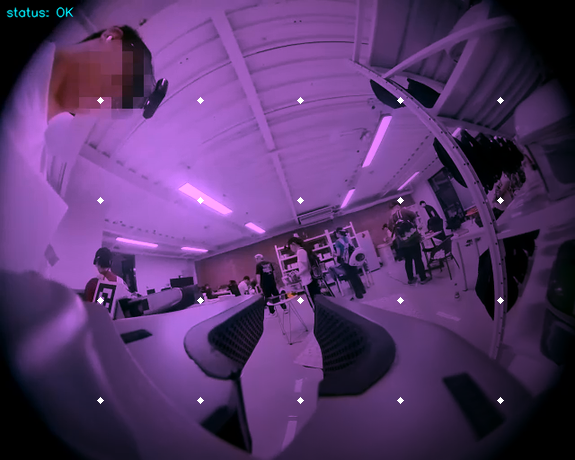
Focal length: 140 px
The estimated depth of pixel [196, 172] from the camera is 2.05 metres.
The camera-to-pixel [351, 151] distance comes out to 2.60 metres.
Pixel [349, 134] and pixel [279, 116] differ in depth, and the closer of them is pixel [279, 116].
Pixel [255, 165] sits 2.38 metres from the camera.
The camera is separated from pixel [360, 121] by 1.85 metres.
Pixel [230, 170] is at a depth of 2.29 metres.
